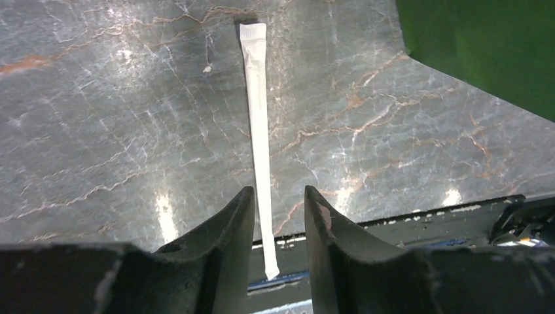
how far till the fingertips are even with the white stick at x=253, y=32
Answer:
7.0cm from the fingertips.
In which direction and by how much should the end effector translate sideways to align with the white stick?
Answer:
1.3cm left, roughly.
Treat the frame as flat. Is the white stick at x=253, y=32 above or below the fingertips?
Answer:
In the frame, the white stick at x=253, y=32 is above the fingertips.
